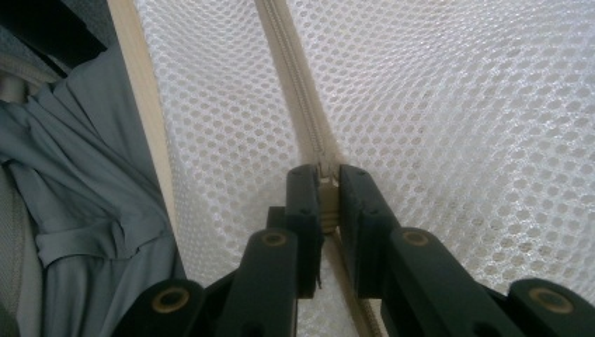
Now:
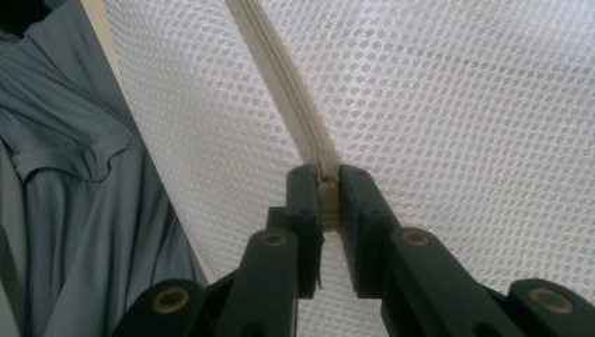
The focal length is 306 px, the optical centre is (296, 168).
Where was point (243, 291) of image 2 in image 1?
on the gripper
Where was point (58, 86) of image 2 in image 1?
[92, 150]
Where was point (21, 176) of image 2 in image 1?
[43, 261]
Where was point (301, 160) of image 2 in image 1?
moved
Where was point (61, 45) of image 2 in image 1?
[100, 102]
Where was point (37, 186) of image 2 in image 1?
[58, 273]
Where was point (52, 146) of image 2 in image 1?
[79, 222]
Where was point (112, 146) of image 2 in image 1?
[145, 232]
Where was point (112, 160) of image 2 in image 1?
[143, 248]
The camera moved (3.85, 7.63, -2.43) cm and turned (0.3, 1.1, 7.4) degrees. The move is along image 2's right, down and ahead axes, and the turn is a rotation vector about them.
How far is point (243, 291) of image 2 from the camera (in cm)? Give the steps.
Same point in image 1: it moves with the camera, so can't triangulate
Depth ≈ 5.4 cm
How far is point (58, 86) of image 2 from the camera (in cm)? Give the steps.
Same point in image 1: (92, 150)
Lens distortion: small
Corrected for the turn = (92, 150) rotated by (-0.3, -1.1, -7.4) degrees = (83, 179)
Disparity in y = 179 − 86 = 93 px
Pixels from centre = 179 − 168 = 11 px
Depth = (focal length × move down − pixels from centre × move ahead) / disparity = (306 × 7.63 − 11 × (-2.43)) / 93 = (2334.78 − (-26.73)) / 93 = 2361.51 / 93 = 25.4 cm
